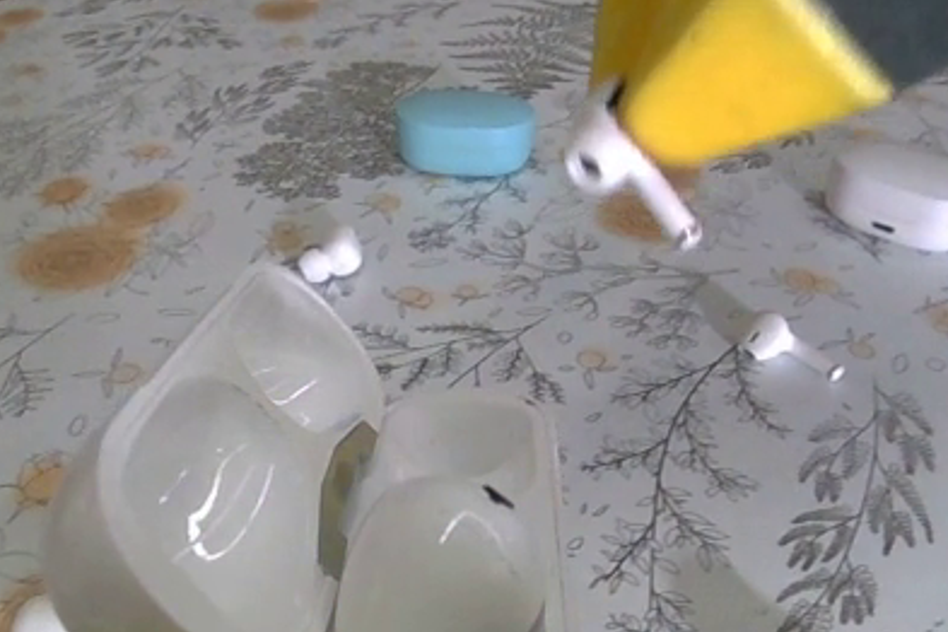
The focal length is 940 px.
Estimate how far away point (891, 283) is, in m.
0.337
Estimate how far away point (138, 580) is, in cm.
6.6
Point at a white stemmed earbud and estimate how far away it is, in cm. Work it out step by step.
Location: (442, 582)
Edge pixels: (338, 598), (543, 598)
Span in pixels = 543 - 338 = 205 px
Actual span ≈ 1.7 cm
Depth = focal length × actual span / span in pixels = 940 × 1.7 / 205 = 7.8 cm
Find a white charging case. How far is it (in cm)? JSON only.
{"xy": [920, 201], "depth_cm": 34.3}
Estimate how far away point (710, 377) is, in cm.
29.7
